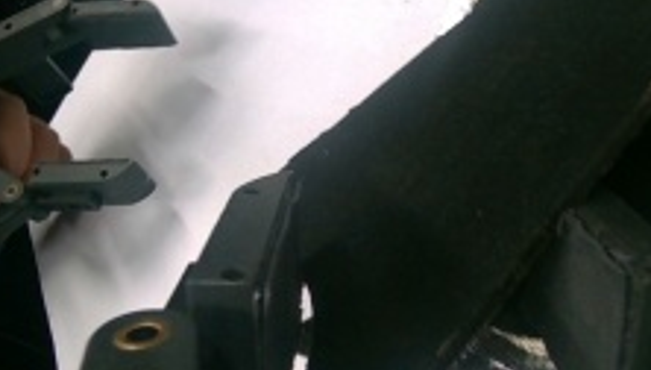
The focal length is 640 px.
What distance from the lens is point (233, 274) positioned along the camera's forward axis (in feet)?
0.235

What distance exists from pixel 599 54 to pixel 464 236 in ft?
0.110

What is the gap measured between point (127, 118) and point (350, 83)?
7.62 inches

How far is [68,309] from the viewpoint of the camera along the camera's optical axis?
12.12 inches

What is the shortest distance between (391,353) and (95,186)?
186mm

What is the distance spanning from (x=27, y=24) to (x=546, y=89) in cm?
24.7

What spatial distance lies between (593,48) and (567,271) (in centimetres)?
3.5

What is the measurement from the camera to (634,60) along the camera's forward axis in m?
0.085

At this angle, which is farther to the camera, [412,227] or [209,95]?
[209,95]

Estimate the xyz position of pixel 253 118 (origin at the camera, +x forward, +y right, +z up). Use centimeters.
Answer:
(24.4, -2.7, 2.5)

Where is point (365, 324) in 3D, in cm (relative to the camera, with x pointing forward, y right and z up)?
(9.0, 0.6, -2.0)

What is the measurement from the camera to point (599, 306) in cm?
7.0

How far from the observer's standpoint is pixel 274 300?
7.4cm

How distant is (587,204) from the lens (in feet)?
0.263

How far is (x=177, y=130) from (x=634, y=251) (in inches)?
9.93

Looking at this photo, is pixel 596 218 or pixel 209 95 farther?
pixel 209 95

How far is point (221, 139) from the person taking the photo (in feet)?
0.850

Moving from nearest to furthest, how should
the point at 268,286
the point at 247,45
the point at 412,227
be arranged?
1. the point at 268,286
2. the point at 412,227
3. the point at 247,45

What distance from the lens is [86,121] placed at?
0.410 meters

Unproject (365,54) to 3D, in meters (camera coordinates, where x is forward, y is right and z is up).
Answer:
(0.204, 0.013, 0.042)

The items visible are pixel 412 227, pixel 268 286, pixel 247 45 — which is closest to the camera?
pixel 268 286

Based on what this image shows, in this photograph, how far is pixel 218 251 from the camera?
0.077 meters
